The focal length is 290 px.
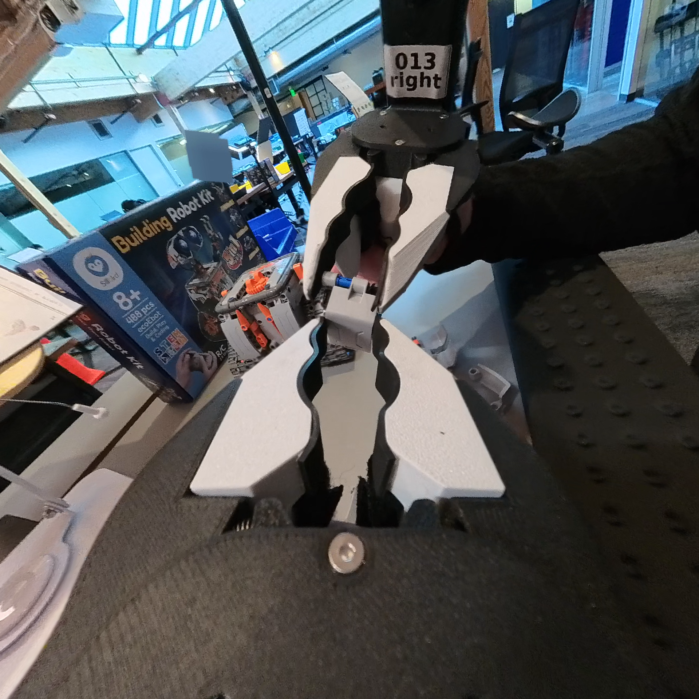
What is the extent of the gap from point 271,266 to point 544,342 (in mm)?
293

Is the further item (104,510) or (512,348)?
(104,510)

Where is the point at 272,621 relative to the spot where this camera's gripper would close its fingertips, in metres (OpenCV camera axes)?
(-0.011, 0.054, -0.110)

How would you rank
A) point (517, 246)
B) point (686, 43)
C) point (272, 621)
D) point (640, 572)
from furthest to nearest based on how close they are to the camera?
point (686, 43) → point (517, 246) → point (640, 572) → point (272, 621)

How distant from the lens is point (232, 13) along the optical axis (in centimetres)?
110.0

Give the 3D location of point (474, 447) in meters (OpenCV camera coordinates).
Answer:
(0.030, 0.024, 0.072)

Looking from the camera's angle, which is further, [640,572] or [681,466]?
[681,466]

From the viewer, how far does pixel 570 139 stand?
2773 millimetres

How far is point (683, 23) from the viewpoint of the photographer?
262.2 cm

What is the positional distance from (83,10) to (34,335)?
4787mm

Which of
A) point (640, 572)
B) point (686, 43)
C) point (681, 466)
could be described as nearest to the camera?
point (640, 572)

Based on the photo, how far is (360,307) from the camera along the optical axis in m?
0.14

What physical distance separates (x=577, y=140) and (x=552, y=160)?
11.621 feet

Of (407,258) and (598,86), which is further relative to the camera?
(598,86)

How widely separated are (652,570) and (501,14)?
6.55 m

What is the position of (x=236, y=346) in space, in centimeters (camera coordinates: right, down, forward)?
(-13.0, -0.4, 33.6)

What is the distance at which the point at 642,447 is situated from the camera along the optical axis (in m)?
0.17

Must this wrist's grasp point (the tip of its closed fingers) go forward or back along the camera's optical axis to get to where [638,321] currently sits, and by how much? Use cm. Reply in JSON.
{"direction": "forward", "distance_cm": 7.5}

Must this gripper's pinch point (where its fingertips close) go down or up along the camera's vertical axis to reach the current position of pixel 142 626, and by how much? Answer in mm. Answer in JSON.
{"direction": "down", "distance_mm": 55}

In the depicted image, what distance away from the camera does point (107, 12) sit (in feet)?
9.99

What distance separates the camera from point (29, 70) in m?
3.63

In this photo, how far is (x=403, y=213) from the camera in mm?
150

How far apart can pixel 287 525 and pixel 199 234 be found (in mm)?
490

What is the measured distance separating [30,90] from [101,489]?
7.35 metres

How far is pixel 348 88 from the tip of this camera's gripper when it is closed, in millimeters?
2358

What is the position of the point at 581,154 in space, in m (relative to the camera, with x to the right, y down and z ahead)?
(0.209, -0.175, 0.264)

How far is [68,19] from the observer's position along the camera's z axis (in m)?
2.86
